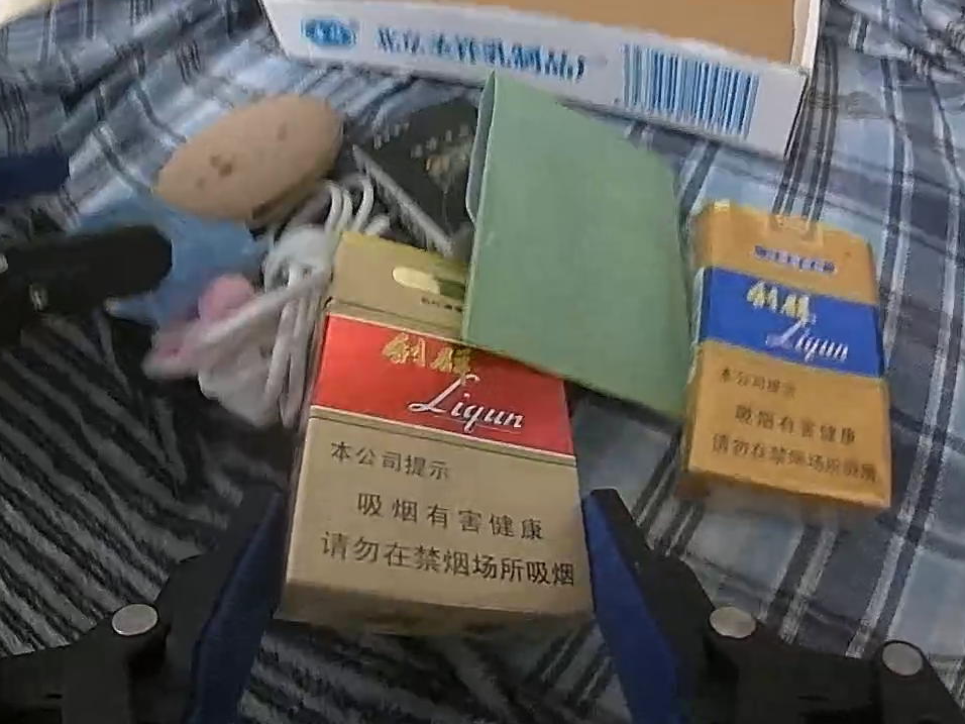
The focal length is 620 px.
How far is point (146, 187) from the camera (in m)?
0.259
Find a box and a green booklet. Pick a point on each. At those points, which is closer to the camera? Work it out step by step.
Box: at (436, 497), depth ≈ 10.4 cm
Green booklet: at (576, 279), depth ≈ 15.0 cm
Compare the depths: 10.4 < 15.0
Closer to the camera: box
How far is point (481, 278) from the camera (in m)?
0.139
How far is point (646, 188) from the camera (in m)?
0.171
